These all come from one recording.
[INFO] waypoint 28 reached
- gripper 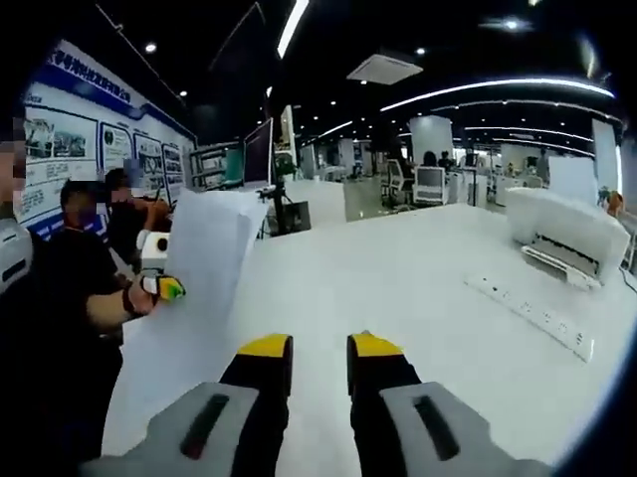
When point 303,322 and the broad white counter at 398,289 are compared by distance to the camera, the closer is point 303,322.
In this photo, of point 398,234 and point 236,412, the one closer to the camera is point 236,412.
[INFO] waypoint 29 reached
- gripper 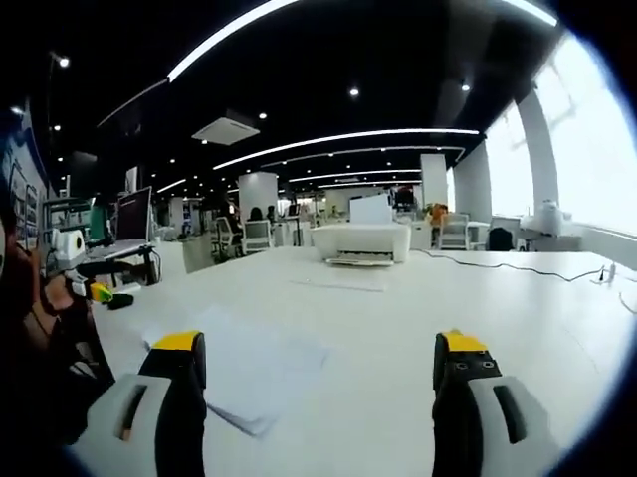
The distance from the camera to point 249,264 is 89.7 cm.
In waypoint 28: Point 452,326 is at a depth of 21.4 cm.
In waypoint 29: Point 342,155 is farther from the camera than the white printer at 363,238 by 437.2 cm.
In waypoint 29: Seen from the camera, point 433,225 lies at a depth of 287.2 cm.
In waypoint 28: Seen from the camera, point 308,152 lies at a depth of 365.3 cm.
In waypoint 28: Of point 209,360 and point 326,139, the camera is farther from point 326,139.
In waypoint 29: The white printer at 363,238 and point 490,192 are 431.6 cm apart.
